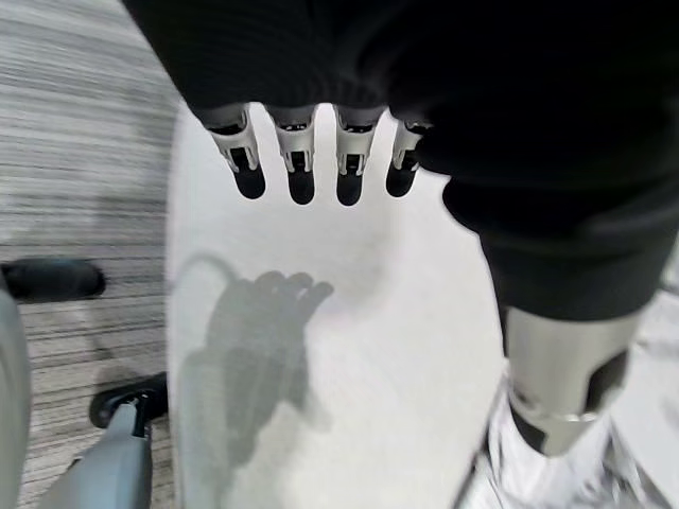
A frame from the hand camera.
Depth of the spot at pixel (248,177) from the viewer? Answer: 158mm.
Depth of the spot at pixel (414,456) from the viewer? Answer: 382mm.
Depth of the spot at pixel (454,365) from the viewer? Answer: 406mm.
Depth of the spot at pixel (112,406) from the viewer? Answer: 601mm.
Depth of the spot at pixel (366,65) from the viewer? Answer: 63mm.
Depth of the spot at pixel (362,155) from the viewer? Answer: 166mm.
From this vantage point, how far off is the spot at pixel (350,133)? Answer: 143mm.
